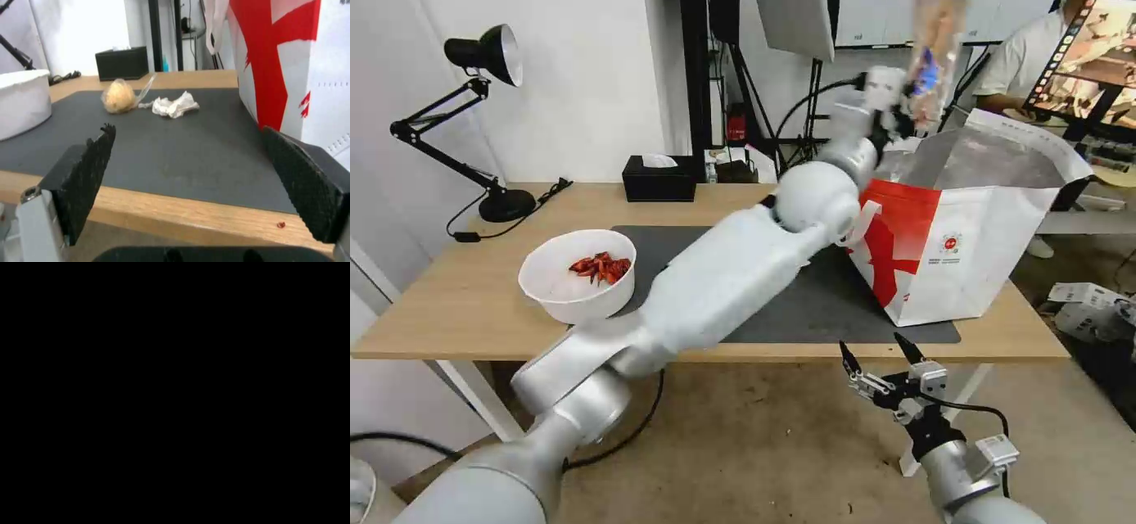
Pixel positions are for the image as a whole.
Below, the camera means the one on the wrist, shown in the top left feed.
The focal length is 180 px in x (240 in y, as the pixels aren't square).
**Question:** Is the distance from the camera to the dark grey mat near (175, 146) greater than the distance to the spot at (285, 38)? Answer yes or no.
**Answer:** Yes.

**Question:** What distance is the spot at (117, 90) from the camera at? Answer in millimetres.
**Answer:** 466 mm.

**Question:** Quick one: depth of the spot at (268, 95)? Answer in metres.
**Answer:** 0.254 m.

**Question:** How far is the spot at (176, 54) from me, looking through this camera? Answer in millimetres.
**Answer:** 1612 mm.

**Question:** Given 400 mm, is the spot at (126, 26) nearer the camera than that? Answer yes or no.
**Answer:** No.

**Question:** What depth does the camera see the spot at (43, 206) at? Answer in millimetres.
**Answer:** 64 mm.

